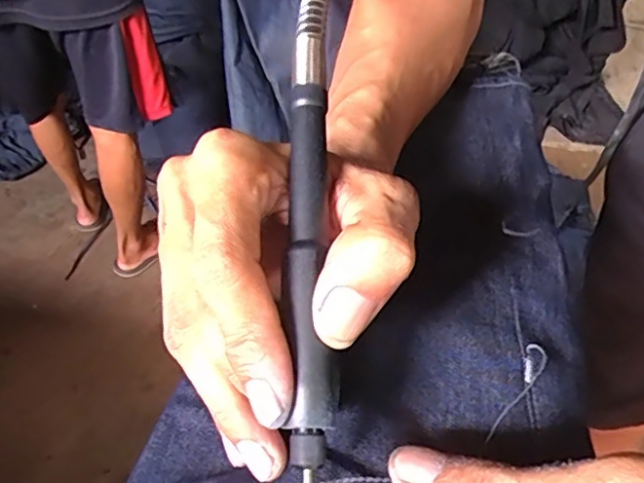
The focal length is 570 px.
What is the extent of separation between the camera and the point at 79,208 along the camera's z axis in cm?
171.8

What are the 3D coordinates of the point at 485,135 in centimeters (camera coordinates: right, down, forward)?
(9.9, -6.4, 35.0)

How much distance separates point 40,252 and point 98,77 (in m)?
0.720

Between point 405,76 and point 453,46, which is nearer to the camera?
point 405,76

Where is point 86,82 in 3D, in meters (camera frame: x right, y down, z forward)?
(-0.483, -0.325, 1.163)

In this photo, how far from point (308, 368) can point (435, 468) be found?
0.157 ft

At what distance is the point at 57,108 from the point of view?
1.341 m

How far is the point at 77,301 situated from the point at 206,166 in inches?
57.98

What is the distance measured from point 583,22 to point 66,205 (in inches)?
68.53

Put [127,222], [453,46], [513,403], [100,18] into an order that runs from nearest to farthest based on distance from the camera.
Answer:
[513,403] < [453,46] < [100,18] < [127,222]

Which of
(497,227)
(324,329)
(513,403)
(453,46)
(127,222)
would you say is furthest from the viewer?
(127,222)

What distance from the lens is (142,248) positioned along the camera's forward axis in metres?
1.573

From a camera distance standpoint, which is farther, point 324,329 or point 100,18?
point 100,18

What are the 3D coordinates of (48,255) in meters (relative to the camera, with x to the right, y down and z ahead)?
(-0.797, 0.042, 1.645)

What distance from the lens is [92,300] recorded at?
151.7cm

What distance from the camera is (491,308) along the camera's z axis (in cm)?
24.6

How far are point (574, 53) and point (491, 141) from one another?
185.2 cm

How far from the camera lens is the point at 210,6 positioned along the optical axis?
2.125m

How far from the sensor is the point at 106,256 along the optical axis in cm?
166.2

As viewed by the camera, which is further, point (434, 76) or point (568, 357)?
point (434, 76)

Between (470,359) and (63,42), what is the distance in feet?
3.782

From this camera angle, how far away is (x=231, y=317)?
168 mm

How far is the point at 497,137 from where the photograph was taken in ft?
1.137
